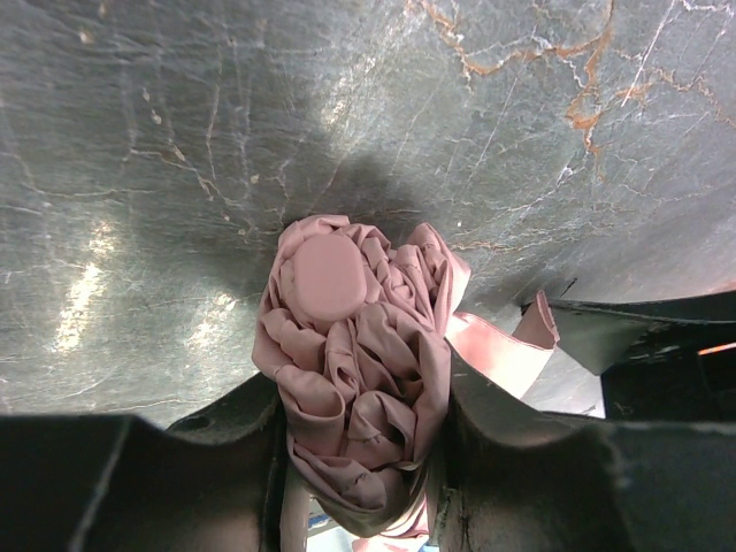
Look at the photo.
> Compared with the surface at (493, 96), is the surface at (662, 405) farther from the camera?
Yes.
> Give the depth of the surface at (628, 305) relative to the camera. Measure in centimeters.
21.0cm.
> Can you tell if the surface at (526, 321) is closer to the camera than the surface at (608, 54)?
No.
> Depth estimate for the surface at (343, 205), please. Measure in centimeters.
11.0cm.
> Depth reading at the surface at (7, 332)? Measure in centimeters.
9.5cm.
